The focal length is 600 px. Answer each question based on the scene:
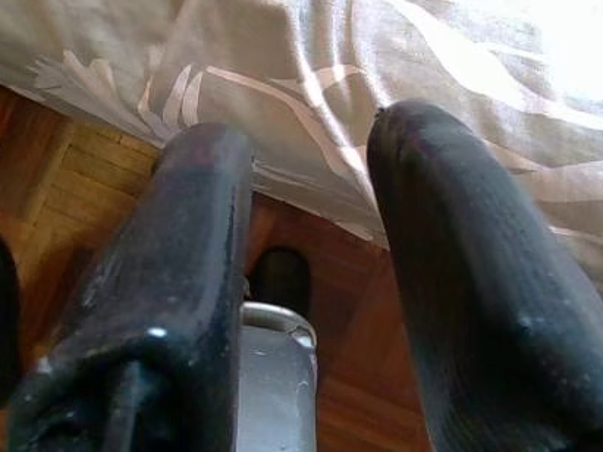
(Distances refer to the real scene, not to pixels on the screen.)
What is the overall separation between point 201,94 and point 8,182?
20.22 inches

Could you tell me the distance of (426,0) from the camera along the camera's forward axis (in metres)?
0.262

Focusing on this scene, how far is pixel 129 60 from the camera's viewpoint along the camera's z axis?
0.949 ft

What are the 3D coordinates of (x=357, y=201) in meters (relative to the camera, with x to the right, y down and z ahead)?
(0.029, -0.013, 0.308)

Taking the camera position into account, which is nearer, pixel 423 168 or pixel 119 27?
pixel 423 168

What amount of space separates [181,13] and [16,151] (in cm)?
52.1

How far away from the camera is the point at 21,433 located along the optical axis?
0.227ft

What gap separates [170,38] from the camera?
27.7cm

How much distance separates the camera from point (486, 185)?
0.069 metres

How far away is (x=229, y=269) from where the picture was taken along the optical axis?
0.222 feet

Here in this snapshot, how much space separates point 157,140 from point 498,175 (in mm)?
290

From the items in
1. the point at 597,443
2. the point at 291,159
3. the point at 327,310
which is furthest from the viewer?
the point at 327,310

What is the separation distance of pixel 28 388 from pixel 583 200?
28.0 centimetres

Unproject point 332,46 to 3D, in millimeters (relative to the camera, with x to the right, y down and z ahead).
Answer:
(14, -82, 265)

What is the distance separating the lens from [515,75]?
0.267m

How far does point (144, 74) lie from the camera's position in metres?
0.292

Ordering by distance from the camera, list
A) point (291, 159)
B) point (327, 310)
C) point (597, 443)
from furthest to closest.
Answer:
point (327, 310)
point (291, 159)
point (597, 443)

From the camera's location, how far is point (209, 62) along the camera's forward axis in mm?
279

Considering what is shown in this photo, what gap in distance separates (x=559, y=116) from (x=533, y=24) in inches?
1.75

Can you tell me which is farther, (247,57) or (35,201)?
(35,201)

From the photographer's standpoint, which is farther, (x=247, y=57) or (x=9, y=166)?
(x=9, y=166)

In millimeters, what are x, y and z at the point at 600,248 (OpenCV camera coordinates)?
(157, 12, 307)

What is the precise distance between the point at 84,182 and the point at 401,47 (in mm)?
536
